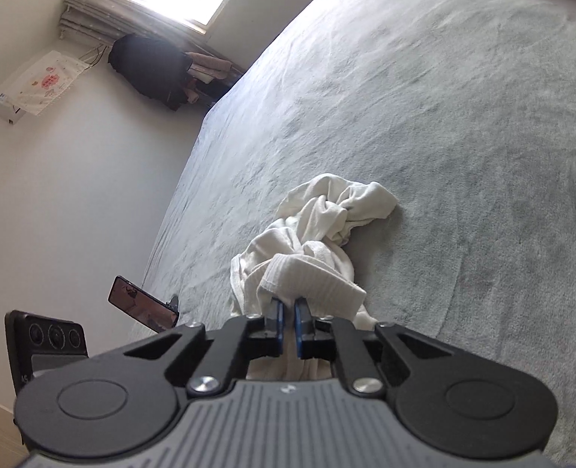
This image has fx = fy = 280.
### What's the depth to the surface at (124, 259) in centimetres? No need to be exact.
167 centimetres.

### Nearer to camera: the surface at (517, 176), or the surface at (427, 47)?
The surface at (517, 176), I think.

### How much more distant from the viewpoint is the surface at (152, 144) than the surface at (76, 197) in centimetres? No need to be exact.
Something like 57 centimetres.

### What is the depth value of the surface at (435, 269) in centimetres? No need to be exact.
The surface at (435, 269) sits about 15 centimetres away.

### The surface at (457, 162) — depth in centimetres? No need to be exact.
The surface at (457, 162) sits about 17 centimetres away.

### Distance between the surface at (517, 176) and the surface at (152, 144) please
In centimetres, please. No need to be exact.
Straight line: 250 centimetres.

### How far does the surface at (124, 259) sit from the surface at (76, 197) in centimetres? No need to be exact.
59 centimetres or so.

